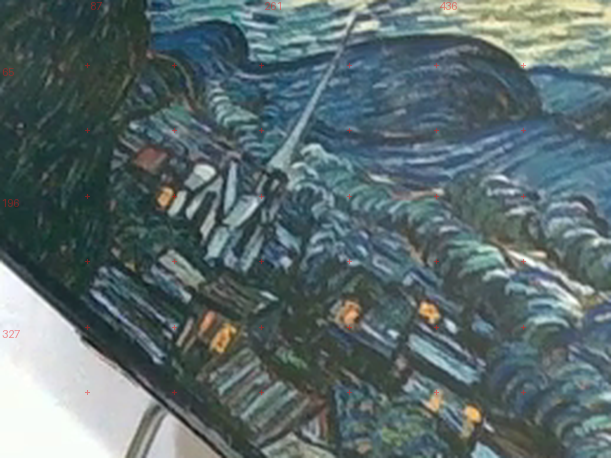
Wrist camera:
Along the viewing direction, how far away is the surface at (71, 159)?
183 millimetres
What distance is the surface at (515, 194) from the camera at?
121 millimetres
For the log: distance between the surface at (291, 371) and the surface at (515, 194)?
41 millimetres
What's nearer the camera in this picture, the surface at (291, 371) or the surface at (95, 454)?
the surface at (291, 371)
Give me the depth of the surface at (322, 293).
135 millimetres
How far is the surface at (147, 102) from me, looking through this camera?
175 millimetres
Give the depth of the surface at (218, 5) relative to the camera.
173 millimetres
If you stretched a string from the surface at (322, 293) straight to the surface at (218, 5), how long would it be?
65 millimetres
